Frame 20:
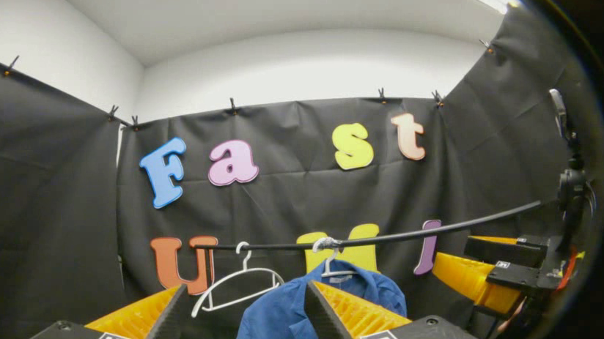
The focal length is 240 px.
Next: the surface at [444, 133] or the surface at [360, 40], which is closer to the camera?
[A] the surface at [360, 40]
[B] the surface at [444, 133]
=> B
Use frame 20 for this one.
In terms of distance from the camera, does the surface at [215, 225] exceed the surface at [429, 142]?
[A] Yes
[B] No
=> B
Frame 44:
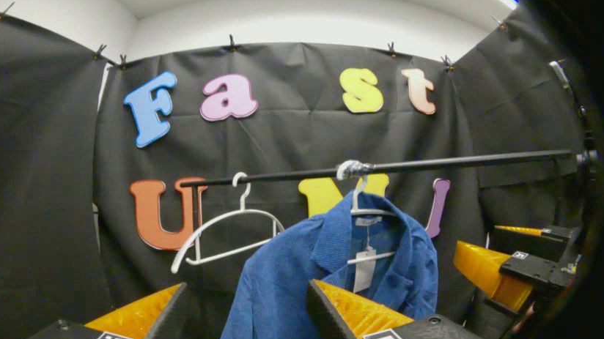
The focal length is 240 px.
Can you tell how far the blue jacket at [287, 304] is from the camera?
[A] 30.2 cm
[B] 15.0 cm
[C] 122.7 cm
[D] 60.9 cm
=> A
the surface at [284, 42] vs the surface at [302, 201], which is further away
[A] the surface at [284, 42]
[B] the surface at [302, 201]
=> A
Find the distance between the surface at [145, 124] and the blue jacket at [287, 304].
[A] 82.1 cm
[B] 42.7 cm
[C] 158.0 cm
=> A
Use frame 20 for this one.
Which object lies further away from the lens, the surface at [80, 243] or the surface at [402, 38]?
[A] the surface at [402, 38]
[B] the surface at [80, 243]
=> A
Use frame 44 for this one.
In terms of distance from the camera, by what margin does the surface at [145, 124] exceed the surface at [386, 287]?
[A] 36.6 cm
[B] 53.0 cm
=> A
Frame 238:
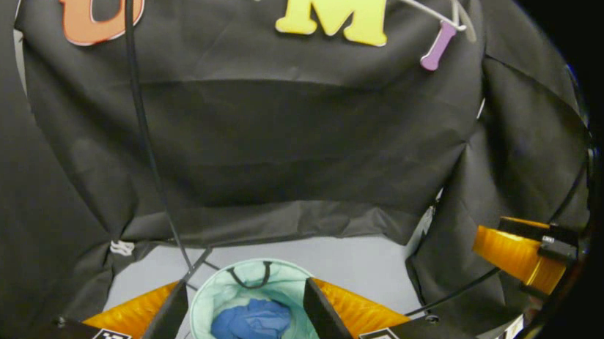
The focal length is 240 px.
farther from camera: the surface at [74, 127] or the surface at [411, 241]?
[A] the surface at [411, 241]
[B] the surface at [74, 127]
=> A
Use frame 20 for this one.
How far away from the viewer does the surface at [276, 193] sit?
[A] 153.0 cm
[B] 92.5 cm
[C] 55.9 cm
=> B
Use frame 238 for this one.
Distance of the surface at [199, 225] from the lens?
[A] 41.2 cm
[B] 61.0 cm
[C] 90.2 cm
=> C
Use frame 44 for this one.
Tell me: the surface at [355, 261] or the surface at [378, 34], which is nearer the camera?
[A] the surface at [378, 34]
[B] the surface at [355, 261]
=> B
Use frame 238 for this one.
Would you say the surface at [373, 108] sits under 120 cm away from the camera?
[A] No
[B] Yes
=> B
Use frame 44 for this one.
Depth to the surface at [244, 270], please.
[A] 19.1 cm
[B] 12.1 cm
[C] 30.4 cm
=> C
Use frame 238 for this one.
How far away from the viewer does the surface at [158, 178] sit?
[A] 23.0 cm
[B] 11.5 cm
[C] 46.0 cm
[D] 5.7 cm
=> C
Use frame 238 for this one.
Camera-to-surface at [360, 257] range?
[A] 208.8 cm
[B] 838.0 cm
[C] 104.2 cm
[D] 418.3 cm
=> C
